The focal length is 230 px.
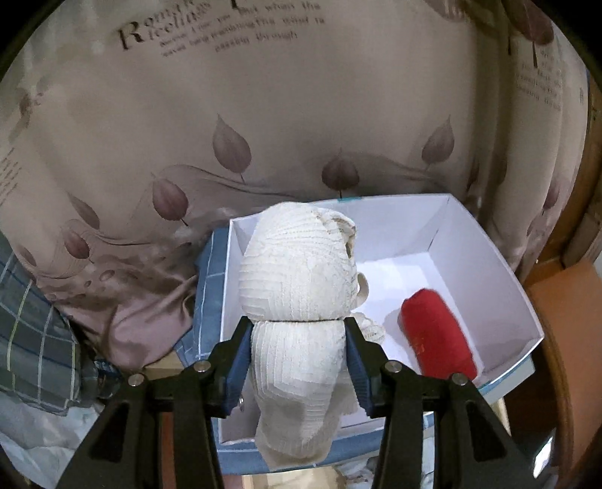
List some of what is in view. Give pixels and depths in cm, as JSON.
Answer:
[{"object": "white box", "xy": [485, 263], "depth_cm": 21.5}, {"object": "cream underwear roll", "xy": [297, 301], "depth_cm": 10.3}]

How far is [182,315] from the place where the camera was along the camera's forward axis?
52.4cm

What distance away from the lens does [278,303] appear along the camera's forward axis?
104 millimetres

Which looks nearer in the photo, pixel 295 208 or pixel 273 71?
pixel 295 208

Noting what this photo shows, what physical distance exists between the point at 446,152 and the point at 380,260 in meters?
0.21

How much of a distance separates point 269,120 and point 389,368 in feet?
0.93

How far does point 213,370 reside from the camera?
74mm

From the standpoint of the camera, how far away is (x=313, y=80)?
0.669 ft

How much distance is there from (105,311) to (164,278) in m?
0.29

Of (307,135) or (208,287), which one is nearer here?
(307,135)

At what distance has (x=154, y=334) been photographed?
19.46 inches

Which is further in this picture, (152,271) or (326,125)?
(152,271)

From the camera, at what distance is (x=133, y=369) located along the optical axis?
470 mm

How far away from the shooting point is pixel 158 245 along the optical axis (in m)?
0.40

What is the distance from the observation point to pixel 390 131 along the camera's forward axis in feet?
0.84

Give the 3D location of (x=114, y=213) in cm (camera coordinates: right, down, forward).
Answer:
(-30.8, -7.7, 29.4)

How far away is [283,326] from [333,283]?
31 mm

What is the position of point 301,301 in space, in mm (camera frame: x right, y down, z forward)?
(2, 19, 103)
